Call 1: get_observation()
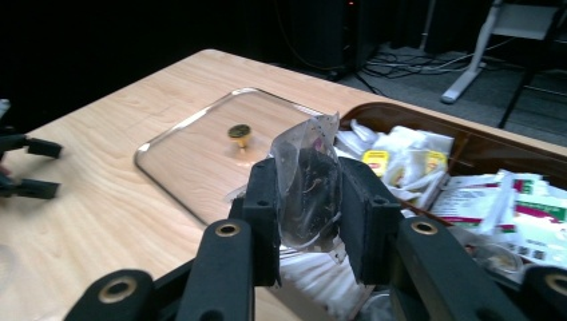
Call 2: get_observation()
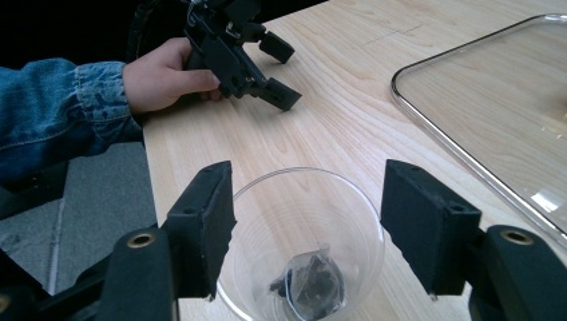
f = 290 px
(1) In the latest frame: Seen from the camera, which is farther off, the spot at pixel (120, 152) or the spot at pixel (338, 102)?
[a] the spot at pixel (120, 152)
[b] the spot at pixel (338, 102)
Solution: a
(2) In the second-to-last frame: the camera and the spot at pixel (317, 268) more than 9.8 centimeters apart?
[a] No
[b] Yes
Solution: b
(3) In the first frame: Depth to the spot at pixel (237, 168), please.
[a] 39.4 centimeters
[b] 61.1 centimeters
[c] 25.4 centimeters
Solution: a
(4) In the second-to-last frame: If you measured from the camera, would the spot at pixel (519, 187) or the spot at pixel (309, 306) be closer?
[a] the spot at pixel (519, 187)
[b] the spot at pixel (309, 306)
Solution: b
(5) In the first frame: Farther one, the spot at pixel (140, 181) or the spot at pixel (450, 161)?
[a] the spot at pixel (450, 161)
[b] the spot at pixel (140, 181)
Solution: b
